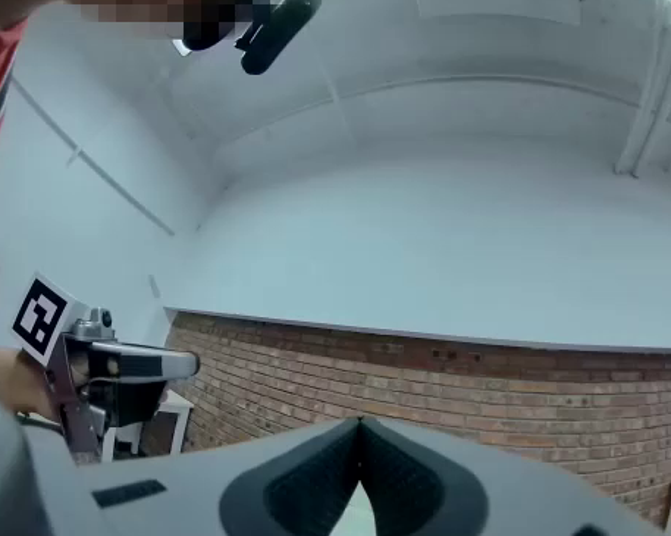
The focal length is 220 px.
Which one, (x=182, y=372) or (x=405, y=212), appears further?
(x=405, y=212)

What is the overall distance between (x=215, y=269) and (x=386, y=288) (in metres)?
1.480

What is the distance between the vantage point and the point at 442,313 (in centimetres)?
88.4

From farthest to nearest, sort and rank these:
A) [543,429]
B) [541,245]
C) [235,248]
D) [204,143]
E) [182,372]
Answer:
[204,143], [235,248], [541,245], [543,429], [182,372]

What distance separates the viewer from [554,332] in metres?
0.633

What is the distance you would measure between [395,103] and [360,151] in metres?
0.512

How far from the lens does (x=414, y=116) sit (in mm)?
1685

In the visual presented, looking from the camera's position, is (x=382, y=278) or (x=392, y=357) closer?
(x=392, y=357)

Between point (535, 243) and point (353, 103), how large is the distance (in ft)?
5.772

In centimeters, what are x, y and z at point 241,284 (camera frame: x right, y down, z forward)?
(-66.8, 10.1, 154.0)

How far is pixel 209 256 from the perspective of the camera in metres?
1.987

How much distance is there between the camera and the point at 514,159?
4.152 ft

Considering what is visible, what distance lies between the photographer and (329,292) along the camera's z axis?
118.8 cm

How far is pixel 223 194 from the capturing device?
2712mm

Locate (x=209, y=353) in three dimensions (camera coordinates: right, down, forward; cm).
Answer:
(-97.8, 61.0, 151.1)

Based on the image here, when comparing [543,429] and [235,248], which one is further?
[235,248]

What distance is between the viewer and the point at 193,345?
1639mm

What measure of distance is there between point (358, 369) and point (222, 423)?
97.2 centimetres

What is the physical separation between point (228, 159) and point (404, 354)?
9.400ft

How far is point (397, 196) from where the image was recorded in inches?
56.35

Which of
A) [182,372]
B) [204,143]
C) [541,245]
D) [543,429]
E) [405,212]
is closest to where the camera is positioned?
[182,372]

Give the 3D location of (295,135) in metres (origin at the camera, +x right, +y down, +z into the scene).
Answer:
(-0.408, -1.323, 2.133)

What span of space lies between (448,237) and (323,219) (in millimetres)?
838
